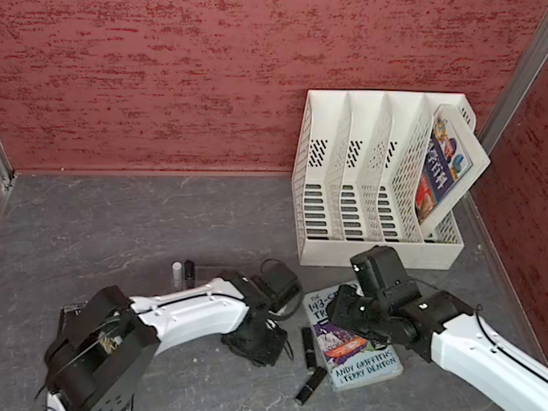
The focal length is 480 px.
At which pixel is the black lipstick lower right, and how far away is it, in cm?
(302, 395), 87.2 cm
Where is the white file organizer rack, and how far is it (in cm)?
(354, 172), 119.0 cm
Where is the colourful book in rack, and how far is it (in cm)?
(449, 159), 97.0 cm
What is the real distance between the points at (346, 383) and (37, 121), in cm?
89.1
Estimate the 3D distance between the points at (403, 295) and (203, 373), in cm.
42.0
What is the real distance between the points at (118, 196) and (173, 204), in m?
0.142
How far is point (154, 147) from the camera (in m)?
1.211
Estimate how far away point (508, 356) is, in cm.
51.8
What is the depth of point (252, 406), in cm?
86.9
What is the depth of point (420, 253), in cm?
102.7
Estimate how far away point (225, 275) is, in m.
0.688
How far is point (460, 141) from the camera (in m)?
0.957
